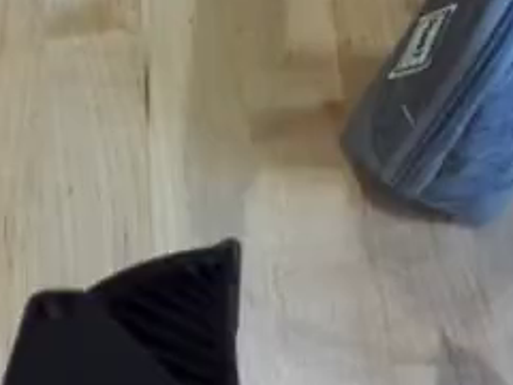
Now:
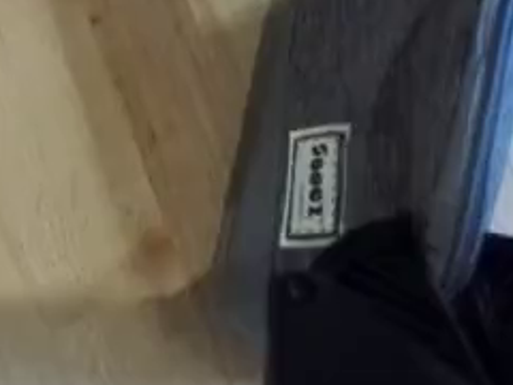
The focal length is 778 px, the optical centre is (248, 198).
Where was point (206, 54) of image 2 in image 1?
[399, 1]
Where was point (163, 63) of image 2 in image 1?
[367, 0]
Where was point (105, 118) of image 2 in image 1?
[319, 25]
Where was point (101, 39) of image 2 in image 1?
out of view
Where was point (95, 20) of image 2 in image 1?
out of view
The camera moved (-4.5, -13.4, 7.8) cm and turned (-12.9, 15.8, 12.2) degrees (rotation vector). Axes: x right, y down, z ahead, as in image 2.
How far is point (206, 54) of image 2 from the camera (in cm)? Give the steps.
Same point in image 1: (399, 1)
Lens distortion: small
Without the rotation = (399, 1) rotated by (12.9, -15.8, -12.2) degrees = (118, -205)
Disparity in y = -205 - 54 = -259 px
Pixels from centre = -205 - 198 = -403 px
Depth = (focal length * move down - pixels from centre * move ahead) / disparity = (778 * (-13.4) - (-403) * 7.8) / (-259) = (-10425.2 - (-3143.4)) / (-259) = -7281.8 / (-259) = 28.1 cm
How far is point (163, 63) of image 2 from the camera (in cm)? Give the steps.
Same point in image 1: (367, 0)
Lens distortion: small
Without the rotation = (367, 0) rotated by (12.9, -15.8, -12.2) degrees = (84, -202)
Disparity in y = -202 - 63 = -265 px
Pixels from centre = -202 - 198 = -400 px
Depth = (focal length * move down - pixels from centre * move ahead) / disparity = (778 * (-13.4) - (-400) * 7.8) / (-265) = (-10425.2 - (-3120)) / (-265) = -7305.2 / (-265) = 27.6 cm
